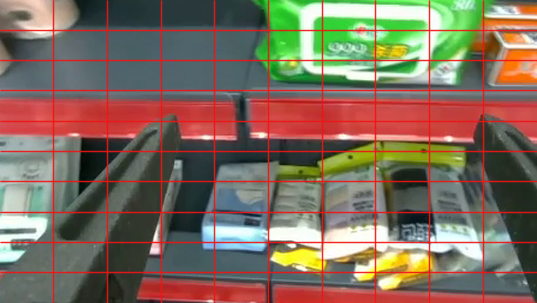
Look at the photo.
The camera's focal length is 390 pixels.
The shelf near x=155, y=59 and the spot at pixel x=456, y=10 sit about 31.1 centimetres from each other.
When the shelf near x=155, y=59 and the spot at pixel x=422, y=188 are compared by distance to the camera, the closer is the shelf near x=155, y=59.
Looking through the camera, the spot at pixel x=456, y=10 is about 29.9 centimetres away.
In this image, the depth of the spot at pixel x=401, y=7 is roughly 30.4 centimetres.
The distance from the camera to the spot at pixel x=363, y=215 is 66.5 centimetres.
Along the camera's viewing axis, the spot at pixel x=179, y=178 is 82.4 centimetres out.
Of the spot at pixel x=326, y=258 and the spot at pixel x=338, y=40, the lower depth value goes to the spot at pixel x=338, y=40.
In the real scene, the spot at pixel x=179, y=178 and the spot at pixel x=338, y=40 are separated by 57.1 centimetres, point to point.
